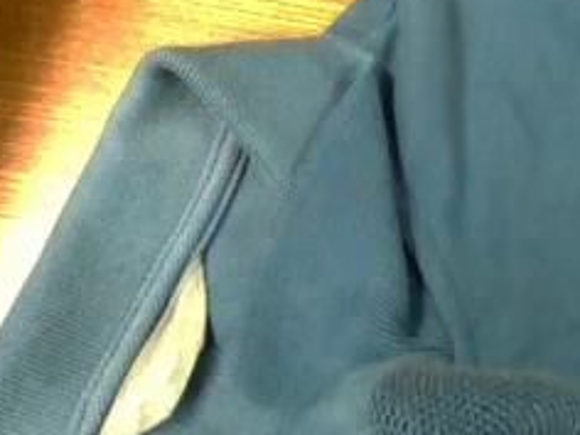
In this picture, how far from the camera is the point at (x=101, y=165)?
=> Approximately 8.9 inches.
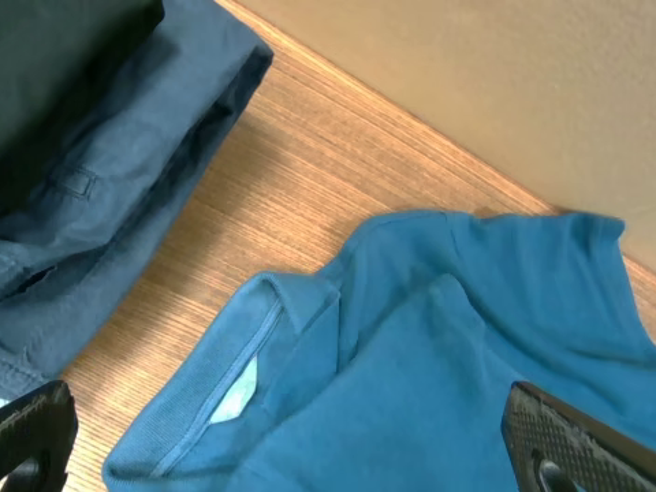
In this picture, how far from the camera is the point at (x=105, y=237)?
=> Approximately 8.3 inches.
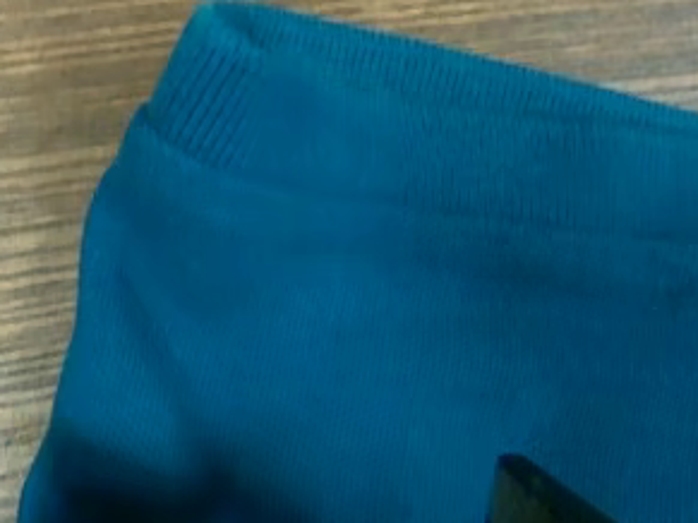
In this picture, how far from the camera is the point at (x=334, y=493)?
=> Approximately 4.8 inches.
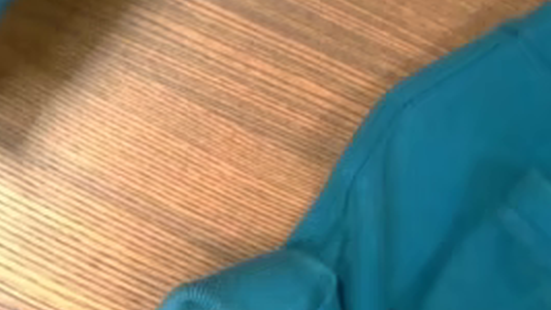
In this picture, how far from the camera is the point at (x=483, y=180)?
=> Approximately 11.2 inches.
